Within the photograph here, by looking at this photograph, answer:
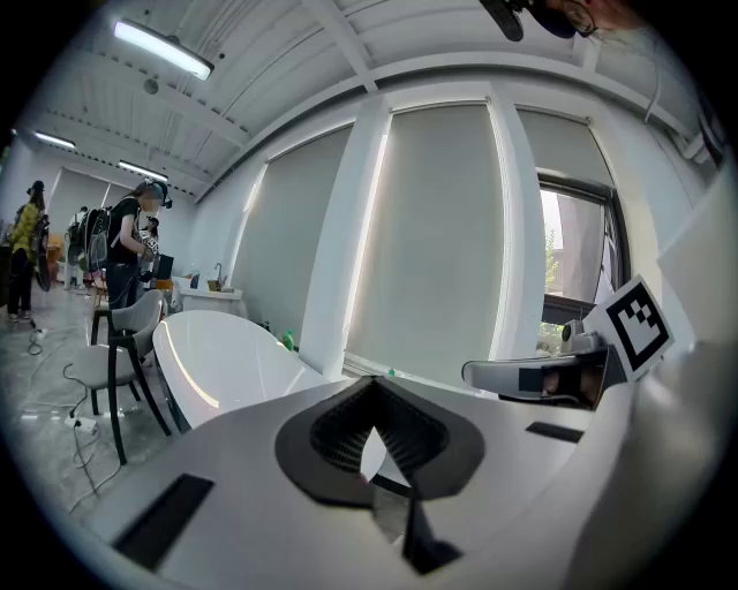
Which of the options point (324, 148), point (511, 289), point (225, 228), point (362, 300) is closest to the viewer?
point (511, 289)

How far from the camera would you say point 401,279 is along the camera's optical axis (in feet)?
3.008

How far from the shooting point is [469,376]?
14.4cm

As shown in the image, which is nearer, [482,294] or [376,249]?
[482,294]

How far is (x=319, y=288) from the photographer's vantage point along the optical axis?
0.935m

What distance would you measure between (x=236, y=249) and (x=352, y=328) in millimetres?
1796

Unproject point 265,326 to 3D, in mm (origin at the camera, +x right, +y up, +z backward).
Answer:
(-877, -287, -1326)

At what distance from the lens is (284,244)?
1378 millimetres

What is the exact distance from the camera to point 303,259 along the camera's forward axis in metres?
1.253

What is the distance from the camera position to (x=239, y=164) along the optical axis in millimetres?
2028

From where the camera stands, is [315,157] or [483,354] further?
[315,157]

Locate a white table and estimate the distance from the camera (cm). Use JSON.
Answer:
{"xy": [219, 358], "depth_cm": 83.3}

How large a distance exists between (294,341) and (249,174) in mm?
2367

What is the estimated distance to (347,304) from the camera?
3.256ft

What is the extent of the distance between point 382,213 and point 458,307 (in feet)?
2.275

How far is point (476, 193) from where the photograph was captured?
788 mm

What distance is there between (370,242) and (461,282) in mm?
559

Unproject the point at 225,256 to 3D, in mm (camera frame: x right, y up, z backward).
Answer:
(-1733, 437, -1715)
